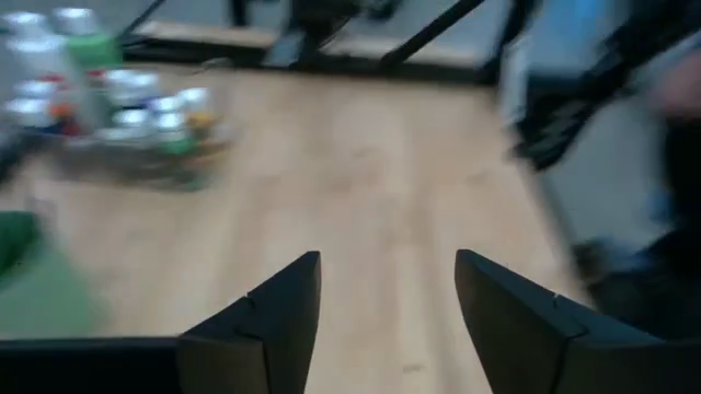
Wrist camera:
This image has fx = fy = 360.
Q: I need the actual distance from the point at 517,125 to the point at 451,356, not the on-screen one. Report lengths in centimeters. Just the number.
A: 43
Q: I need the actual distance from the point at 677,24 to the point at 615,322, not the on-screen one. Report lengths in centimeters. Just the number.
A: 79
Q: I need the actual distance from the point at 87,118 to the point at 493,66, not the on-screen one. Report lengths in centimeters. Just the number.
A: 67
